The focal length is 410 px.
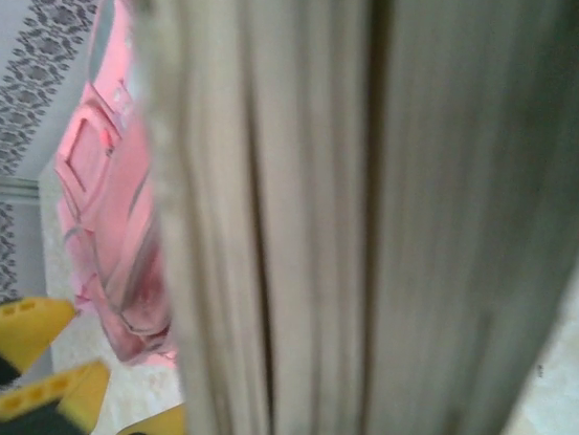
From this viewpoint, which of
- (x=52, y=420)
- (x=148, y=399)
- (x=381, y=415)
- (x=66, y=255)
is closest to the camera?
(x=381, y=415)

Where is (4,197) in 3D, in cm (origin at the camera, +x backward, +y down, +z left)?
(-83.2, -3.9, 56.9)

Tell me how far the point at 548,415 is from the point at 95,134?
521 mm

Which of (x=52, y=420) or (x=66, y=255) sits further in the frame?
(x=66, y=255)

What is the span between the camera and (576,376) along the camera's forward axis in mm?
187

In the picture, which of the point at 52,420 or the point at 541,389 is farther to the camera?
the point at 52,420

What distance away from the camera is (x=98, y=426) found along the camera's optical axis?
573 millimetres

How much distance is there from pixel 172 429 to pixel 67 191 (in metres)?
0.554

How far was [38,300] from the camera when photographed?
1.028ft

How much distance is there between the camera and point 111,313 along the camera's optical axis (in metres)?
0.421

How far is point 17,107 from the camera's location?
2.181ft

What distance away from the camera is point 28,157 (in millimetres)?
783

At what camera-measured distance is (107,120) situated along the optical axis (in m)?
0.485

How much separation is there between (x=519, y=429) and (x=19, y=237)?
0.912 meters

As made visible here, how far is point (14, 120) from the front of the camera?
2.254 ft

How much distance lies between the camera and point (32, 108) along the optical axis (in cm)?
67.5

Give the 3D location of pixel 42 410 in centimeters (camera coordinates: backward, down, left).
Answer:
(-22.3, 10.6, 13.6)

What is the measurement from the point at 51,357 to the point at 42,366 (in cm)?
5.2

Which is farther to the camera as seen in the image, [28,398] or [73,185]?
[73,185]

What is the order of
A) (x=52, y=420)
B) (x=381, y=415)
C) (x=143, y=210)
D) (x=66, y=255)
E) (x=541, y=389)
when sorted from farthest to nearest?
1. (x=66, y=255)
2. (x=143, y=210)
3. (x=52, y=420)
4. (x=541, y=389)
5. (x=381, y=415)

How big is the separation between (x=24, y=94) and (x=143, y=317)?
0.468 m

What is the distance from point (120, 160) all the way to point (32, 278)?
0.552m

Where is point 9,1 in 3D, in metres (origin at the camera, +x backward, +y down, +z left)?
(-0.512, -0.259, 0.336)
